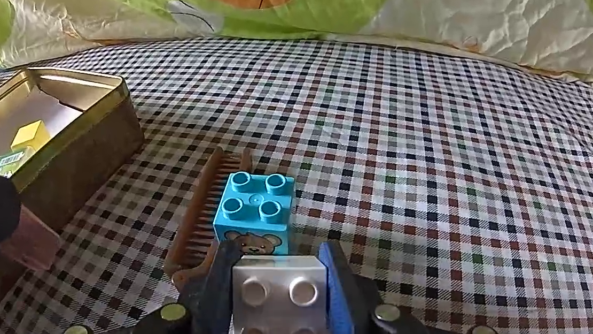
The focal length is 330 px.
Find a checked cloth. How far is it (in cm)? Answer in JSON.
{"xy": [512, 200], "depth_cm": 17.3}
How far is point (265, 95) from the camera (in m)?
0.28
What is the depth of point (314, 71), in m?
0.30
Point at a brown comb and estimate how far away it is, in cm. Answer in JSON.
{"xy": [194, 244], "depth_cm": 15.3}
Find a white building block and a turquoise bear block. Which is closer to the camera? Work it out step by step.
White building block: at (277, 292), depth ≈ 10.2 cm
Turquoise bear block: at (253, 215), depth ≈ 13.4 cm
Depths: 10.2 < 13.4
Closer to the camera: white building block
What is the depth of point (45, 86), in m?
0.29
